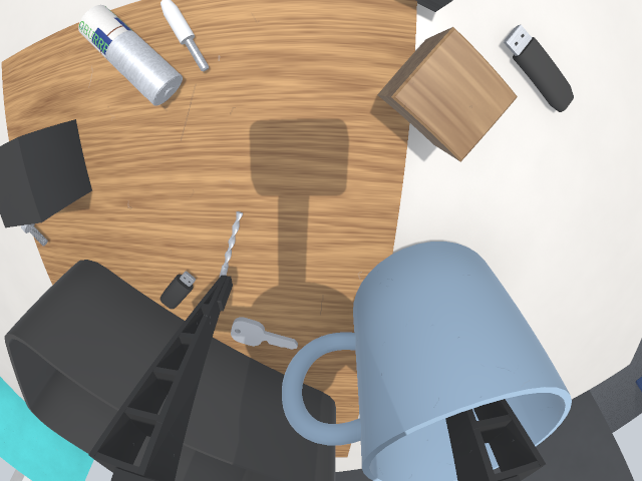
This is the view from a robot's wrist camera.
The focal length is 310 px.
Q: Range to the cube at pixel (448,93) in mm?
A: 91mm
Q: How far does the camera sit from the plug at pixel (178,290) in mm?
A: 169mm
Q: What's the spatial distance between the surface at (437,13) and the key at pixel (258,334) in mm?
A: 204mm
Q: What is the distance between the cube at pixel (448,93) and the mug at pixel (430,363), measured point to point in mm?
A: 92mm
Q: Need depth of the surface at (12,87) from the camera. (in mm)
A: 112mm
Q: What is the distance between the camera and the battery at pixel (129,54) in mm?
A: 99mm
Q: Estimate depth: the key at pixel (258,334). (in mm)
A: 188mm
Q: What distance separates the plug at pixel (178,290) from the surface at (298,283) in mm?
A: 73mm
